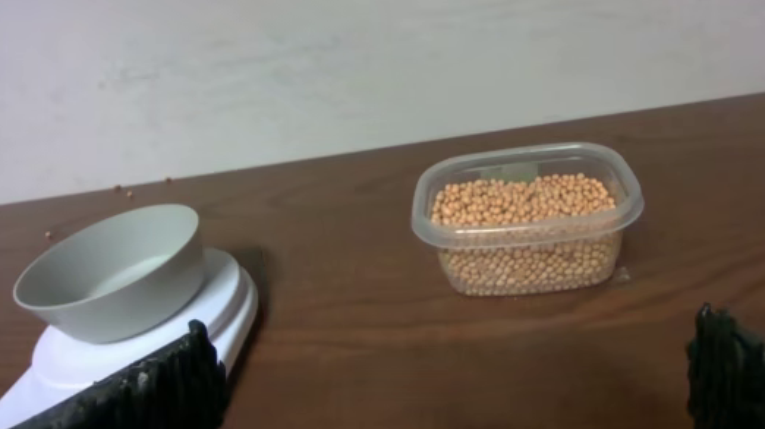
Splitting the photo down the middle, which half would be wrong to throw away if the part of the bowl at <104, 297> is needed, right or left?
left
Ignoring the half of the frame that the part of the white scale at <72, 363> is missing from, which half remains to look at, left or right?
left
